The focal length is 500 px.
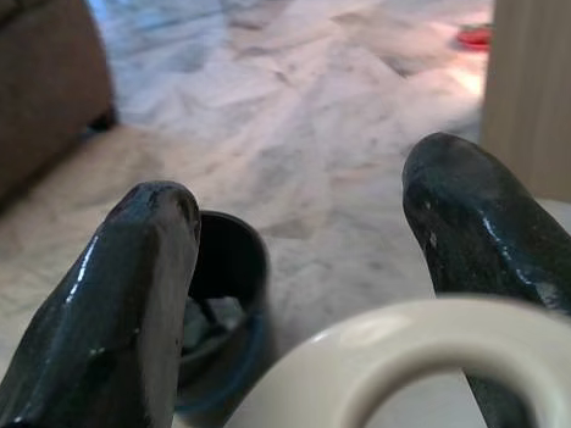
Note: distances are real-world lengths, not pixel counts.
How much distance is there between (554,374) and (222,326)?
2.889 ft

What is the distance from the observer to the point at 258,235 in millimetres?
727

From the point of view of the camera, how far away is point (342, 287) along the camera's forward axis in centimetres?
97.0

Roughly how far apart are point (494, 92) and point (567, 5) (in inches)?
7.10

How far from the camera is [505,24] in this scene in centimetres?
88.8

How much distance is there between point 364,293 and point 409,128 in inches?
21.53

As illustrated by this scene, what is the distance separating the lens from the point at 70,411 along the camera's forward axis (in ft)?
0.272

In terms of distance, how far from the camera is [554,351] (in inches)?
3.17

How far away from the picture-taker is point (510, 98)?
956 mm

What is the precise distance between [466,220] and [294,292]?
91.8cm

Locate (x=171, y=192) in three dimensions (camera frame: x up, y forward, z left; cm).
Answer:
(0.5, 11.2, 2.6)

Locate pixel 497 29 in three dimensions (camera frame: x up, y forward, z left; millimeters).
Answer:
(329, 897, -377)

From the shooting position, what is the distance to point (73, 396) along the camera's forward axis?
0.085 m

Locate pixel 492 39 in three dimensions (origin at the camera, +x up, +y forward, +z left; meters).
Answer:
(0.315, 0.908, -0.373)

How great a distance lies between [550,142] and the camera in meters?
0.976

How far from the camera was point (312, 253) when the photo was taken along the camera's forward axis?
41.34 inches
